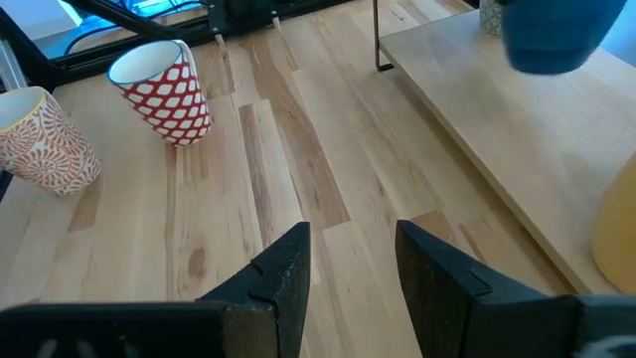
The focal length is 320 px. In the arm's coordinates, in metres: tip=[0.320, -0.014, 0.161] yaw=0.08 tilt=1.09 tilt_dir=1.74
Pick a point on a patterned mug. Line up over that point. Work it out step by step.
Patterned mug: at (175, 98)
Spot straight below the gripper: (377, 356)
Gap right in the image ≈ -0.195 m
Gap up in the image ≈ 0.245 m
Image right, in the arm's axes = (cos(yaw), sin(yaw)) = (cos(0.08), sin(0.08)) = (0.997, 0.080)
Image up, in the arm's axes = (-sin(yaw), cos(yaw)) = (-0.080, 0.997)
Move = gap right · image right + gap up · image up = -0.195 · (0.997, 0.080) + 0.245 · (-0.080, 0.997) = (-0.214, 0.229) m
Goal = tip + move = (0.320, -0.014) + (-0.214, 0.229) = (0.106, 0.215) m
Length of the move = √((-0.214)² + 0.229²) = 0.313 m
Lined up already (within 0.02 m)? 0.313 ≥ 0.02, so no
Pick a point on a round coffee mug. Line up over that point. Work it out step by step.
Round coffee mug: at (47, 154)
Spot straight below the gripper: (377, 356)
Gap right in the image ≈ -0.331 m
Gap up in the image ≈ 0.187 m
Image right, in the arm's axes = (cos(yaw), sin(yaw)) = (cos(0.08), sin(0.08)) = (0.997, 0.080)
Image up, in the arm's axes = (-sin(yaw), cos(yaw)) = (-0.080, 0.997)
Move = gap right · image right + gap up · image up = -0.331 · (0.997, 0.080) + 0.187 · (-0.080, 0.997) = (-0.345, 0.160) m
Goal = tip + move = (0.320, -0.014) + (-0.345, 0.160) = (-0.025, 0.146) m
Length of the move = √((-0.345)² + 0.160²) = 0.380 m
Lined up already (within 0.02 m)? 0.380 ≥ 0.02, so no
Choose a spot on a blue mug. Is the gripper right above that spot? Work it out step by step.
Blue mug: at (555, 30)
Spot straight below the gripper: (377, 356)
Gap right in the image ≈ 0.155 m
Gap up in the image ≈ 0.182 m
Image right, in the arm's axes = (cos(yaw), sin(yaw)) = (cos(0.08), sin(0.08)) = (0.997, 0.080)
Image up, in the arm's axes = (-sin(yaw), cos(yaw)) = (-0.080, 0.997)
Move = gap right · image right + gap up · image up = 0.155 · (0.997, 0.080) + 0.182 · (-0.080, 0.997) = (0.140, 0.194) m
Goal = tip + move = (0.320, -0.014) + (0.140, 0.194) = (0.460, 0.180) m
Length of the move = √(0.140² + 0.194²) = 0.239 m
Lined up (within 0.02 m)? 0.239 ≥ 0.02, so no
